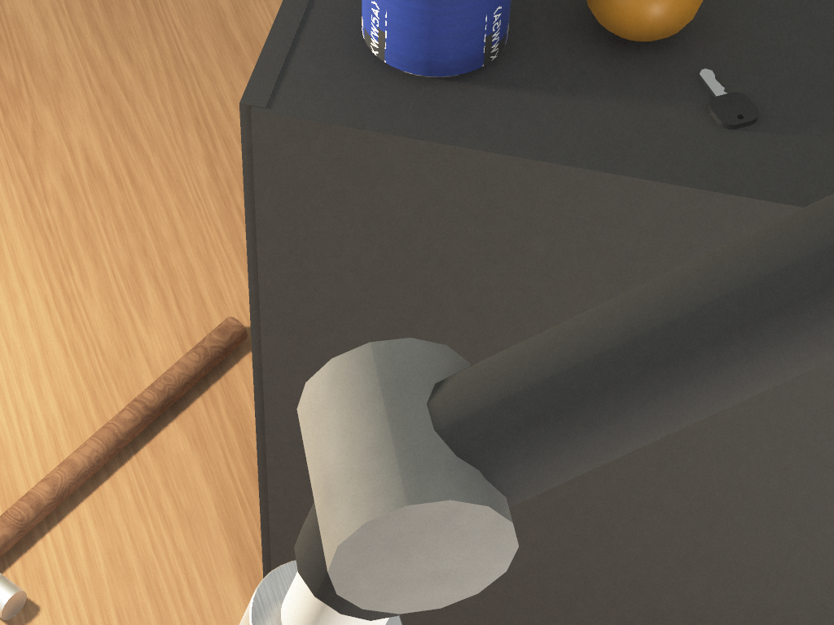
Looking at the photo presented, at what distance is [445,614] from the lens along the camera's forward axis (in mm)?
1441

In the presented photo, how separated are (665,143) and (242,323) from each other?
688mm

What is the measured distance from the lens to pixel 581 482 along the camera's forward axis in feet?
4.226

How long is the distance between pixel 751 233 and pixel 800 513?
0.472 metres

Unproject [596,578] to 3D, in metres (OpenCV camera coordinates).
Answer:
(0.127, 0.188, 1.365)

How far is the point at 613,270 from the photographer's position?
1.132 metres

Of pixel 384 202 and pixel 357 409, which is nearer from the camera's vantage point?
pixel 357 409

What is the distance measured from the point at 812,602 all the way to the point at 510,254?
37.1cm

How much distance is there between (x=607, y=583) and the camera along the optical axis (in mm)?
1367

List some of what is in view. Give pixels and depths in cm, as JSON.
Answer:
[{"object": "key", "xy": [728, 104], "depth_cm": 111.2}]

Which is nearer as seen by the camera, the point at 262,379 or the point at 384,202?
the point at 384,202

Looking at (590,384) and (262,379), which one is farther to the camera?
(262,379)

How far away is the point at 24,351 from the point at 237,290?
195mm

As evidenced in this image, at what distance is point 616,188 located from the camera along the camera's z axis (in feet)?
3.555

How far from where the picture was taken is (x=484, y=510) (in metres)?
0.829

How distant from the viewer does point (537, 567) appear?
4.498 ft

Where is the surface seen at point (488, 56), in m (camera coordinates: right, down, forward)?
(0.041, -0.149, 1.121)

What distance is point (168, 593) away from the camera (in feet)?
4.974
